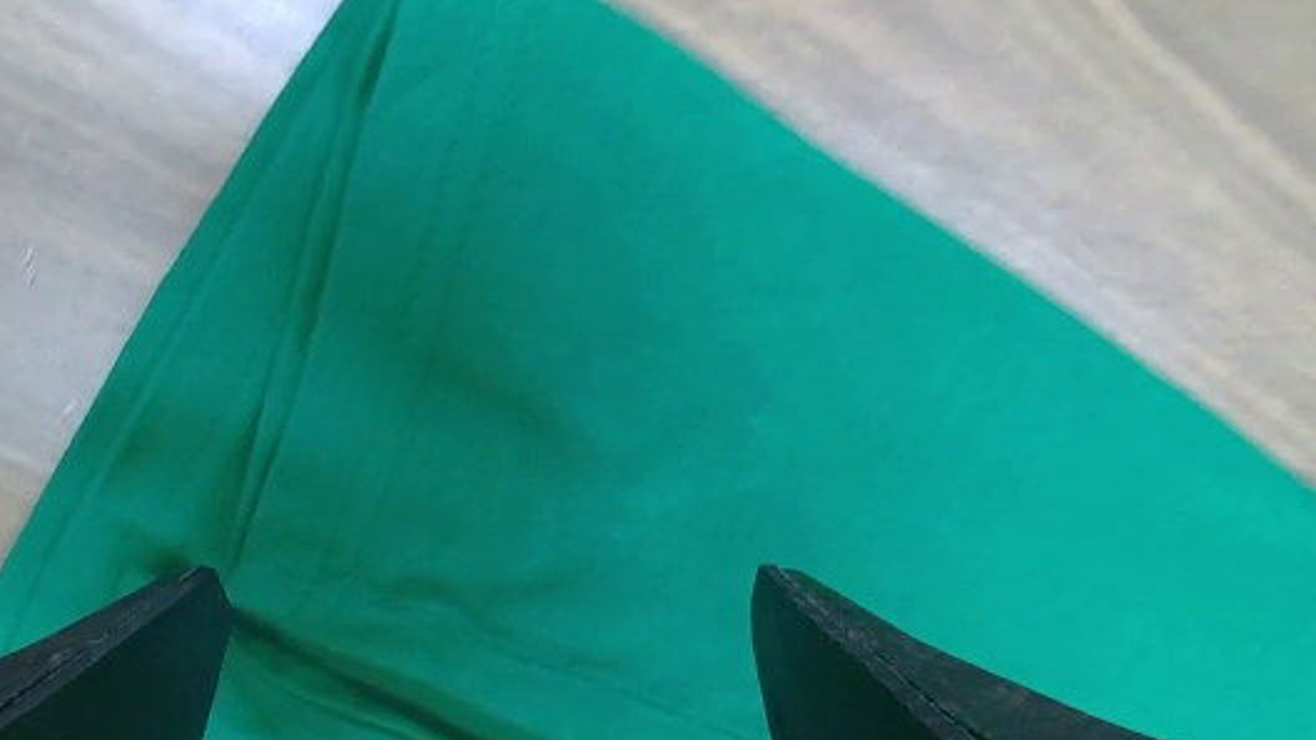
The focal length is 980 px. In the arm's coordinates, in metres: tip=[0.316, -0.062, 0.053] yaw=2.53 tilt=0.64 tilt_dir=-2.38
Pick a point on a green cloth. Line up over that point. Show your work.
Green cloth: at (527, 345)
Spot straight below the gripper: (465, 513)
Error right in the picture ≈ 0.012 m
Error up in the picture ≈ 0.033 m
Picture right, in the arm's axes = (cos(yaw), sin(yaw)) = (cos(2.53), sin(2.53)) = (-0.819, 0.574)
Picture up, in the arm's axes = (-sin(yaw), cos(yaw)) = (-0.574, -0.819)
Move = error right × picture right + error up × picture up = 0.012 × (-0.819, 0.574) + 0.033 × (-0.574, -0.819) = (-0.029, -0.020) m
New position = tip + move = (0.316, -0.062) + (-0.029, -0.020) = (0.287, -0.082) m
Distance to move = √((-0.029)² + (-0.020)²) = 0.035 m
Already lined up (within 0.02 m)? 0.035 ≥ 0.02, so no
